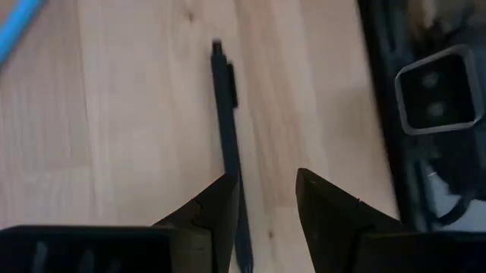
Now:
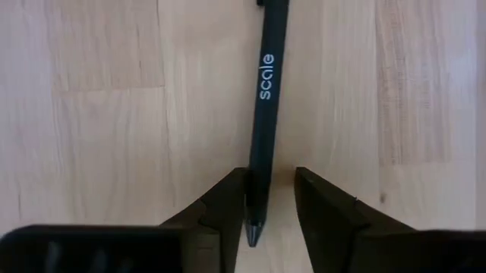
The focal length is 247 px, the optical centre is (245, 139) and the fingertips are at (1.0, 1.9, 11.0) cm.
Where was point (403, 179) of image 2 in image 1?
[283, 218]
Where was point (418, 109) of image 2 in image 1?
[286, 167]
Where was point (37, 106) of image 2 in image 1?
out of view
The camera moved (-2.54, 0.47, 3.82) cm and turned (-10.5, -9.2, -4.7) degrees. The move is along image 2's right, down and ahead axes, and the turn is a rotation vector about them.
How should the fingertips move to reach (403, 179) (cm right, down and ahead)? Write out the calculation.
Same point in image 1: (283, 218)
Lens distortion: small
Corrected for the turn = (283, 218) rotated by (10.5, 9.2, 4.7) degrees = (318, 177)
Disparity in x = 318 - 403 = -85 px
Pixels from centre = 318 - 245 = 73 px
Depth = (focal length × move right - pixels from centre × move ahead) / disparity = (247 × (-2.54) - 73 × 3.82) / (-85) = (-627.38 - 278.86) / (-85) = -906.24 / (-85) = 10.7 cm
Right of the camera ≈ 7.0 cm
Down from the camera ≈ 1.8 cm
From the fingertips = (right, down, depth) - fingertips = (7.0, 1.8, 10.7) - (1.0, 1.9, 11.0) = (6.0, -0.1, -0.3) cm
Between the fingers? no
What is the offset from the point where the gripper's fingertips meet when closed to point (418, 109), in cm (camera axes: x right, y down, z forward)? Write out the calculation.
Same point in image 1: (286, 167)
Lens distortion: small
Corrected for the turn = (286, 167) rotated by (10.5, 9.2, 4.7) degrees = (327, 127)
Disparity in x = 327 - 418 = -91 px
Pixels from centre = 327 - 245 = 82 px
Depth = (focal length × move right - pixels from centre × move ahead) / disparity = (247 × (-2.54) - 82 × 3.82) / (-91) = (-627.38 - 313.24) / (-91) = -940.62 / (-91) = 10.3 cm
Right of the camera = (x - centre x) × depth / focal length = (418 - 245) × 10.3 / 247 = 7.2 cm
Down from the camera = (y - centre y) × depth / focal length = (109 - 139) × 10.3 / 247 = -1.3 cm
From the fingertips = (right, down, depth) - fingertips = (7.2, -1.3, 10.3) - (1.0, 1.9, 11.0) = (6.2, -3.2, -0.7) cm
Between the fingers? no
